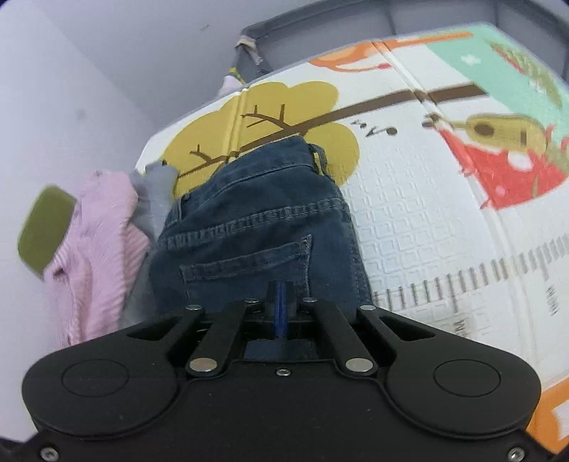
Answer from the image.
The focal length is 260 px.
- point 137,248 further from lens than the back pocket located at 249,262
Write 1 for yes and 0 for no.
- 1
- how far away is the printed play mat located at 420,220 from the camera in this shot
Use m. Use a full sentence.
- The depth of the printed play mat located at 420,220 is 0.201 metres.
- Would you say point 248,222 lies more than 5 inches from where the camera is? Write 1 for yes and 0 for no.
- 1
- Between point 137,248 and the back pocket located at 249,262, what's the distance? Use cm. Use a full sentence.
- The actual distance between point 137,248 and the back pocket located at 249,262 is close to 16.2 centimetres.
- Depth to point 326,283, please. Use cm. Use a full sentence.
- Seen from the camera, point 326,283 lies at a depth of 18.0 centimetres.
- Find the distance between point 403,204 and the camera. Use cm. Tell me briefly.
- The distance from the camera to point 403,204 is 21.4 centimetres.
